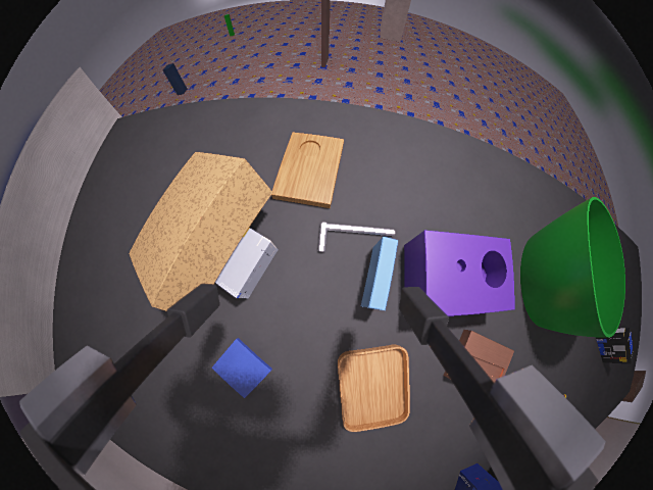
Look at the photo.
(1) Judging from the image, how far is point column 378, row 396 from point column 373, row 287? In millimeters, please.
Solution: 122
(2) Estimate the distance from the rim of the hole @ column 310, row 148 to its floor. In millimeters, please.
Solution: 4
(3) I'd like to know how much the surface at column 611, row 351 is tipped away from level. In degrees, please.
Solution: 90
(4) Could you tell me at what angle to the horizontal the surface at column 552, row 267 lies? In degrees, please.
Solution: 85
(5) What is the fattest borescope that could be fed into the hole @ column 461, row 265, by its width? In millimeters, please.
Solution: 11
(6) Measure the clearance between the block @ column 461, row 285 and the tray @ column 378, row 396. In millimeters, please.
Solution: 32
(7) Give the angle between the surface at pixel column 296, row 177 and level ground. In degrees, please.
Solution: 0
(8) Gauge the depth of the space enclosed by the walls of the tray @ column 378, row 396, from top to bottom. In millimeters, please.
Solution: 11
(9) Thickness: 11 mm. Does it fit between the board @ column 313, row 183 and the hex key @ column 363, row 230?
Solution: yes
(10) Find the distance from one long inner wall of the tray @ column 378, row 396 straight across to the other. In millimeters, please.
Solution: 65
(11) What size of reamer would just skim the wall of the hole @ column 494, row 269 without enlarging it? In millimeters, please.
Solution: 36
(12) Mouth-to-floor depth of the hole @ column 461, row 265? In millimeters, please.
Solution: 7
